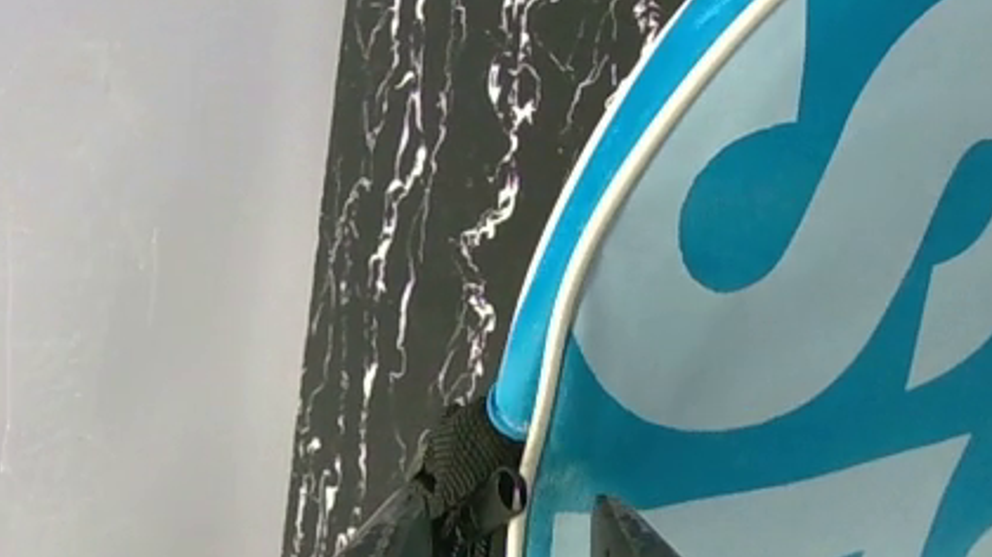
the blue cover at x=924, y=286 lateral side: right
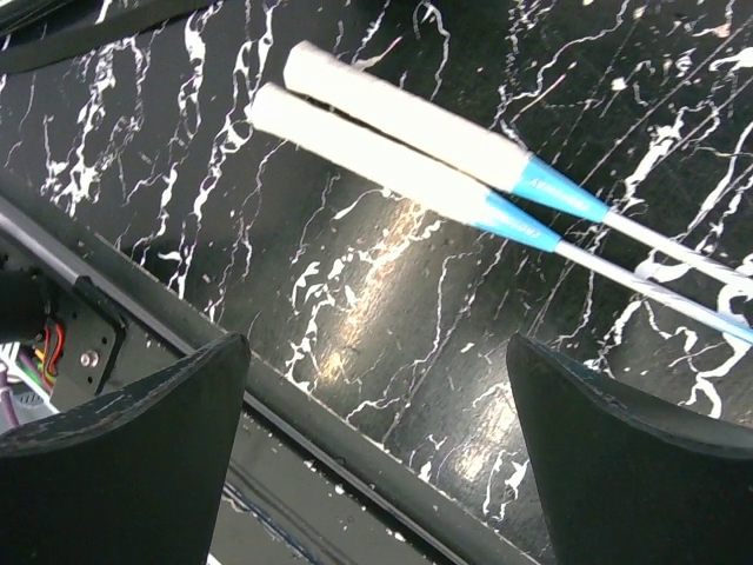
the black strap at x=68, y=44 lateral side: left
